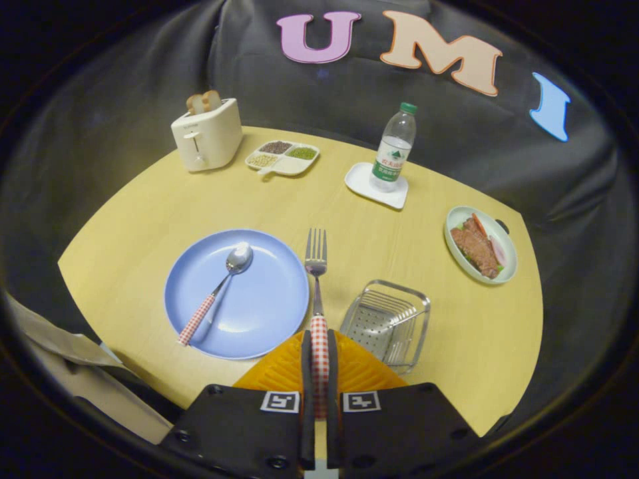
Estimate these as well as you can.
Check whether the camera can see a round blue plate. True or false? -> True
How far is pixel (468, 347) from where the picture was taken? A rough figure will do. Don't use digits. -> Two hundred forty-five millimetres
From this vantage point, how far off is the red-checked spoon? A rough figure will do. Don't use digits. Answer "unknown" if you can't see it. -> Two hundred sixty-five millimetres
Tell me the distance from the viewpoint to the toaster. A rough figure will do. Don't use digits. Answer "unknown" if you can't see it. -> Three hundred seventy-five millimetres
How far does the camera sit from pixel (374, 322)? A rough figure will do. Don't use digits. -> Two hundred seventy-two millimetres
